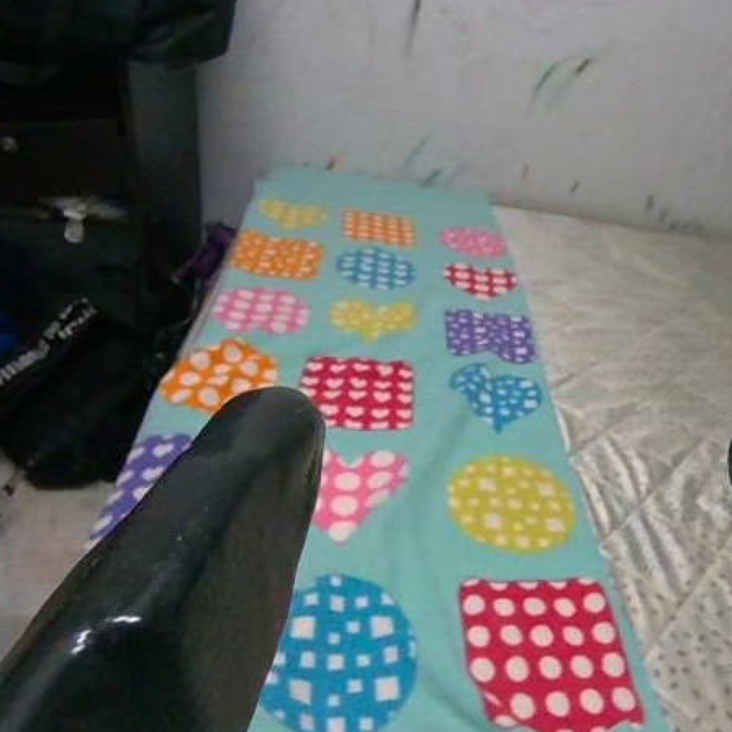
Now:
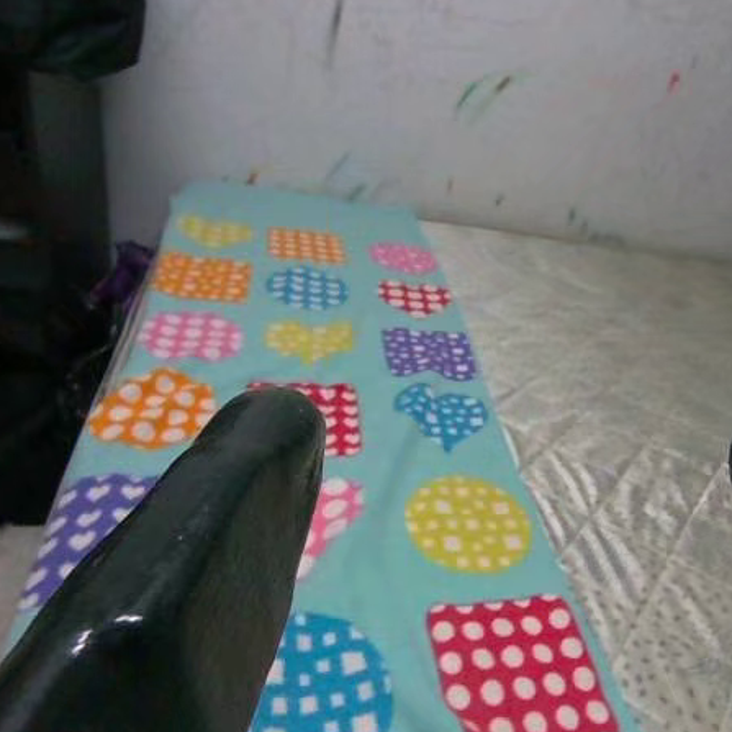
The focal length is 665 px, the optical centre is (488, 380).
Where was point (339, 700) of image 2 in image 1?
[365, 660]
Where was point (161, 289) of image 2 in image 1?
[238, 265]
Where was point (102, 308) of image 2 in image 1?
[186, 283]
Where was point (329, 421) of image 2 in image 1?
[383, 397]
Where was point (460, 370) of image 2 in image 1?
[519, 353]
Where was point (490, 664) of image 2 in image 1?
[518, 640]
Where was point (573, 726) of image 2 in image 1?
[597, 710]
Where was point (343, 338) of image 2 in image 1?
[405, 317]
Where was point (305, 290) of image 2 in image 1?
[373, 270]
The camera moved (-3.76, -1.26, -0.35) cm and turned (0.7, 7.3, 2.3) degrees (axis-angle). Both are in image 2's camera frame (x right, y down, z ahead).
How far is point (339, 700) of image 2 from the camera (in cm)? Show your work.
Match in image 1: (365, 660)
Lens distortion: small
Corrected for the turn = (365, 660) rotated by (-0.7, -7.3, -2.3) degrees = (286, 685)
Disparity in x = 286 - 339 = -53 px
Pixels from centre = 286 - 488 = -202 px
Depth = (focal length × move right - pixels from centre × move ahead) / disparity = (665 × (-3.76) - (-202) × (-0.35)) / (-53) = (-2500.4 - 70.7) / (-53) = -2571.1 / (-53) = 48.5 cm
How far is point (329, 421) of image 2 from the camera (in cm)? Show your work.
Match in image 1: (383, 397)
Lens distortion: small
Corrected for the turn = (383, 397) rotated by (-0.7, -7.3, -2.3) degrees = (295, 412)
Disparity in x = 295 - 329 = -34 px
Pixels from centre = 295 - 488 = -193 px
Depth = (focal length × move right - pixels from centre × move ahead) / disparity = (665 × (-3.76) - (-193) × (-0.35)) / (-34) = (-2500.4 - 67.55) / (-34) = -2567.95 / (-34) = 75.5 cm
